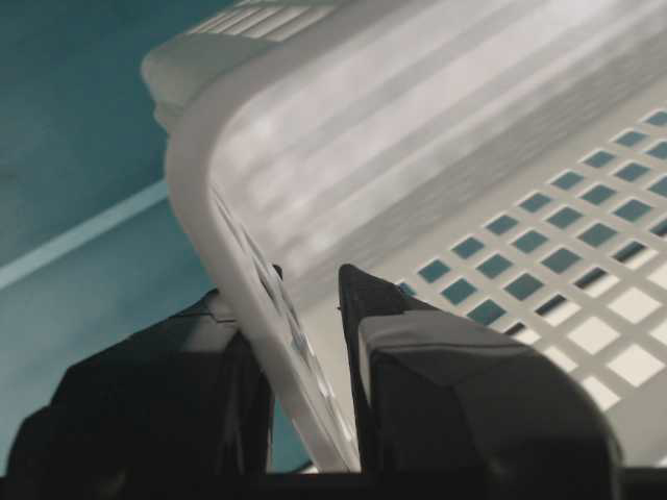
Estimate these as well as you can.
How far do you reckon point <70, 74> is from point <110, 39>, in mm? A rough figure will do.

36 millimetres

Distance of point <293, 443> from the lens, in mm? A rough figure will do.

586 millimetres

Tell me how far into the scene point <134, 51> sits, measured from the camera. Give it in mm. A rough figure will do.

453 millimetres

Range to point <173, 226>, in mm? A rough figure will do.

501 millimetres

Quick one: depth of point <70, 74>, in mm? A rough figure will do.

443 millimetres

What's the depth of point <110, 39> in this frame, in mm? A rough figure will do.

445 millimetres

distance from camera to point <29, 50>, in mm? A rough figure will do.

429 millimetres

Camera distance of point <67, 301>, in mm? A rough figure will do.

489 millimetres

